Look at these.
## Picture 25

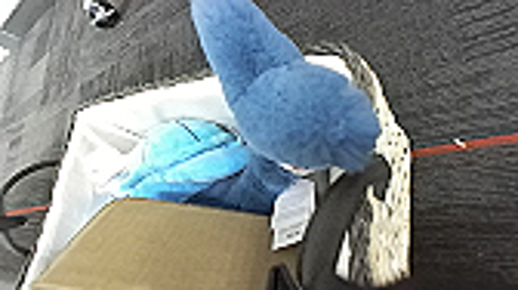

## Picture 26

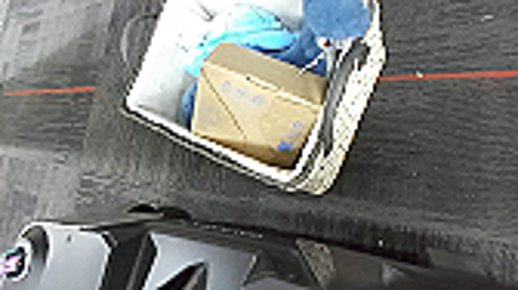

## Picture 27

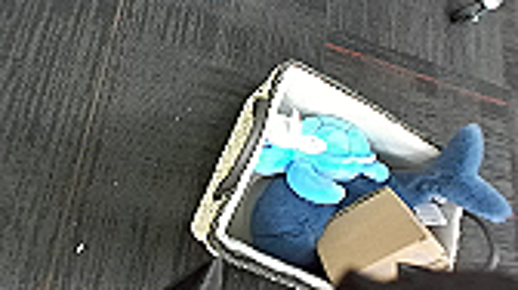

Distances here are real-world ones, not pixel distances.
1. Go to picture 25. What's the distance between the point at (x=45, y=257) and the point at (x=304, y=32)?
~46.6 centimetres
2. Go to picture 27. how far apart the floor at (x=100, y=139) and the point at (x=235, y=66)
~28.3 centimetres
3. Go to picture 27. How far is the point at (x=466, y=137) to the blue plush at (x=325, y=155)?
~21.0 centimetres
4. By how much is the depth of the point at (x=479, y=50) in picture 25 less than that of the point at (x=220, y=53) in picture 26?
9.8 centimetres
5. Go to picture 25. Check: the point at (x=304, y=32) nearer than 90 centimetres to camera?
yep
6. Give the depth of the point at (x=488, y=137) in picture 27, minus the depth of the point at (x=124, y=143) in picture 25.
38.2 centimetres
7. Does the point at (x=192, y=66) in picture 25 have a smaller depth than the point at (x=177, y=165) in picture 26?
yep
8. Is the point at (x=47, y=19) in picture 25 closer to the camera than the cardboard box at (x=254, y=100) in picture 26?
nope
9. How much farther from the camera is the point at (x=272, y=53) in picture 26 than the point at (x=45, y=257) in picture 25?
10.4 centimetres
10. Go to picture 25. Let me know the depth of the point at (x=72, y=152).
~37.5 centimetres
